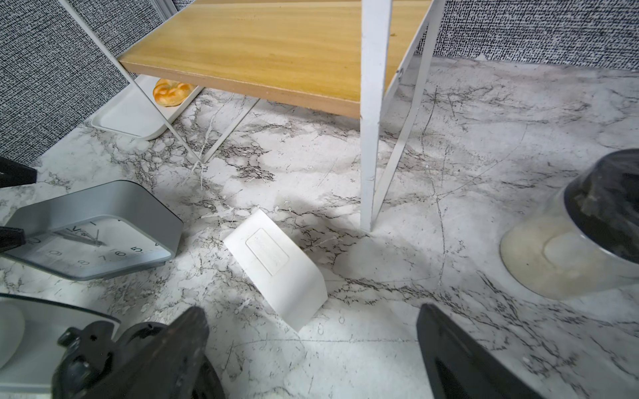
the small white square clock forward offset from the jaw tips along the gripper's pointing direction = 6 cm
side offset from the jaws to the small white square clock = 3 cm to the left
